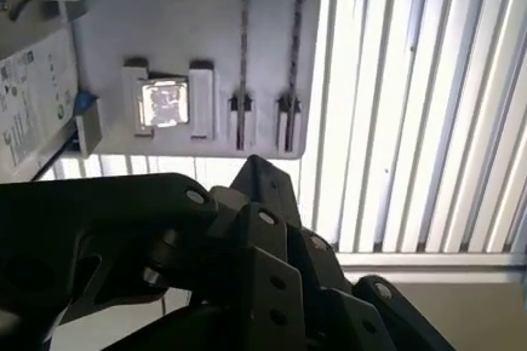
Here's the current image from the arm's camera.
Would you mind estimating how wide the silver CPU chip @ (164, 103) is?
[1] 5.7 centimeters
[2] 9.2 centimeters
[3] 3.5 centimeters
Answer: 3
